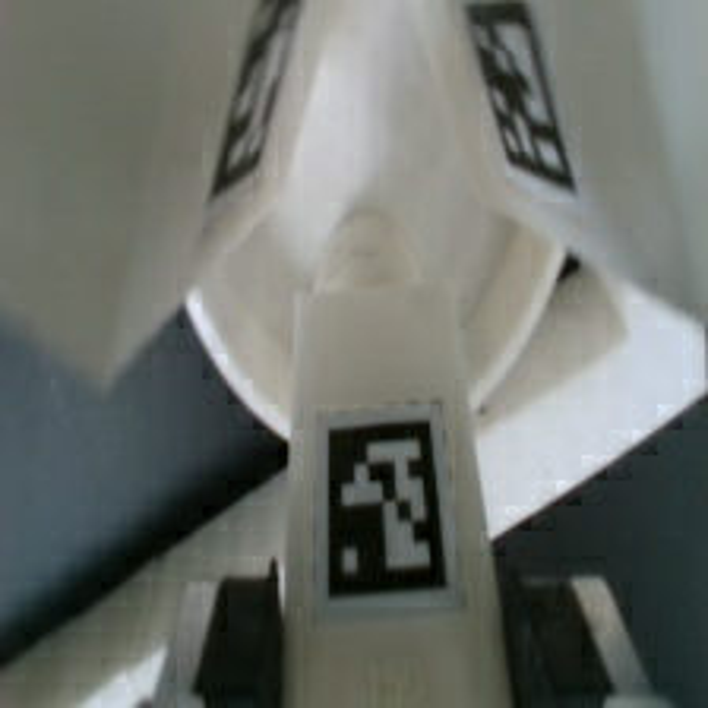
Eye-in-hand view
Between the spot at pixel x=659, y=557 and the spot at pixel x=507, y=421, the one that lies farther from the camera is the spot at pixel x=659, y=557.
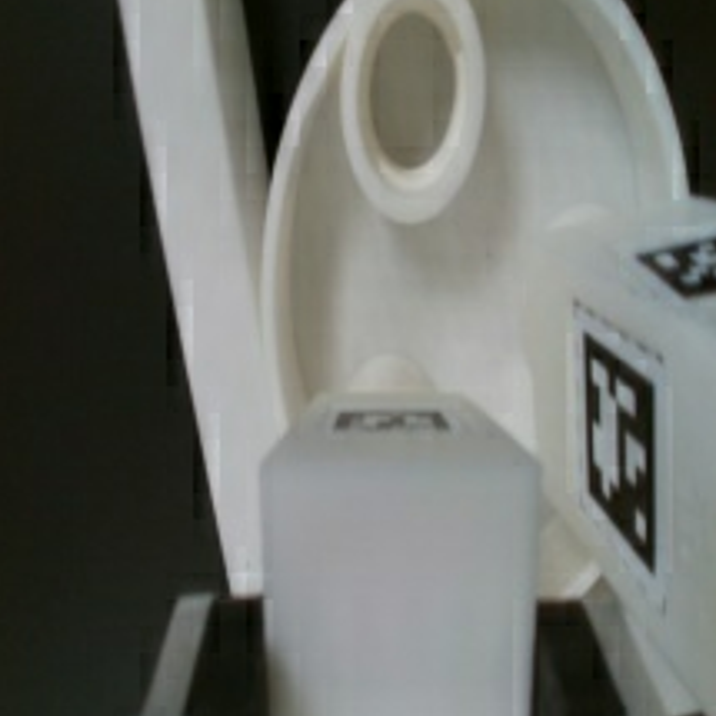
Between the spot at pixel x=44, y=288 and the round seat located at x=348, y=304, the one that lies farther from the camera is the spot at pixel x=44, y=288.
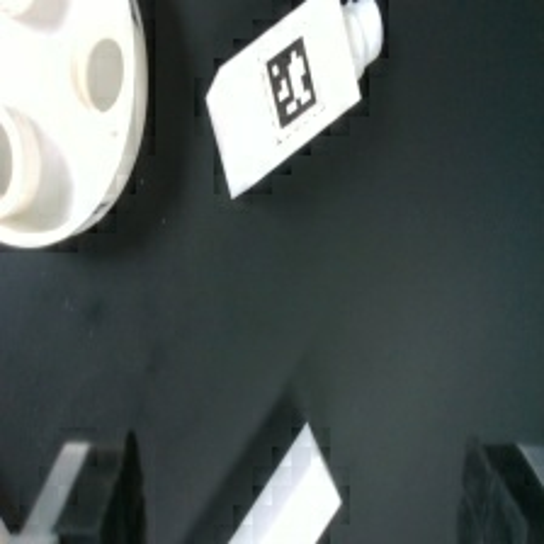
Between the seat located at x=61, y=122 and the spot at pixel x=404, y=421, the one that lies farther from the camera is the spot at pixel x=404, y=421.
